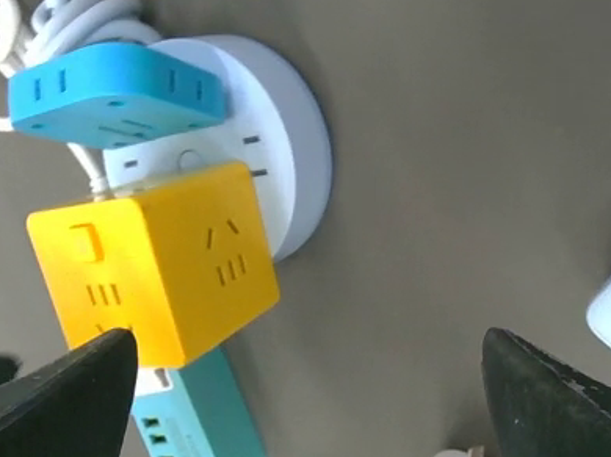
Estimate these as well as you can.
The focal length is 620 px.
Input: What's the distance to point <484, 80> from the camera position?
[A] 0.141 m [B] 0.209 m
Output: [B] 0.209 m
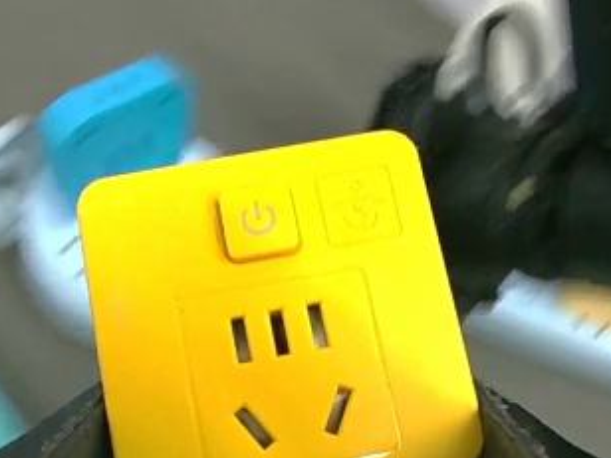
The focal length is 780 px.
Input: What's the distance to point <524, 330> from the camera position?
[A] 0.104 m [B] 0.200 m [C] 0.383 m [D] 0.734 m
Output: [C] 0.383 m
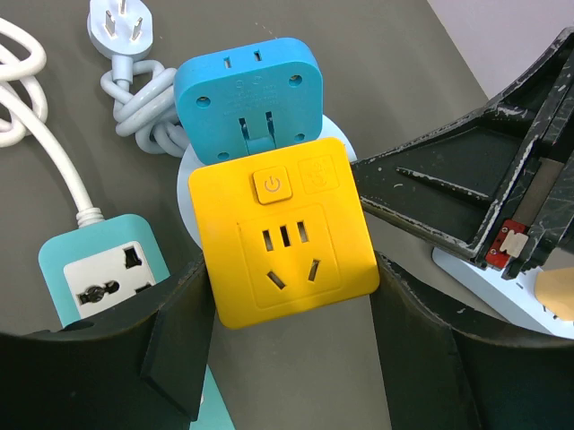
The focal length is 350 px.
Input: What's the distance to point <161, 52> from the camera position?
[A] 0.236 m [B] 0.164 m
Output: [A] 0.236 m
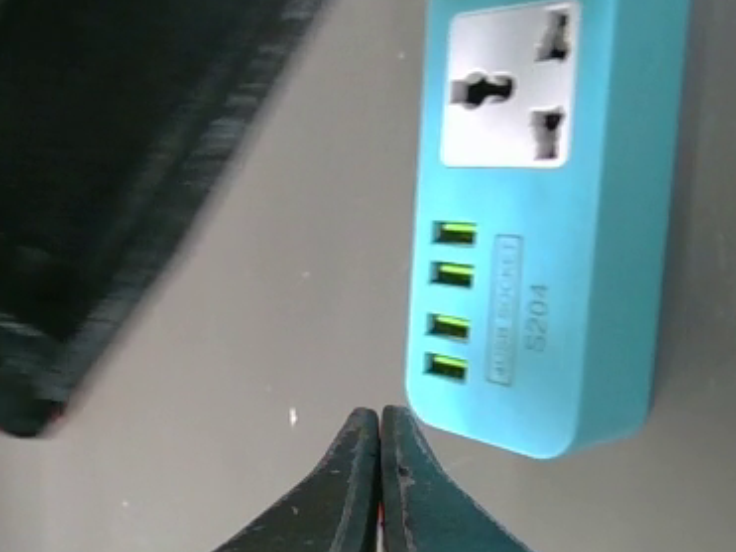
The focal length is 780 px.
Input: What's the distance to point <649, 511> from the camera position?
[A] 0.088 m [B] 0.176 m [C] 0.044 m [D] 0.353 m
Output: [B] 0.176 m
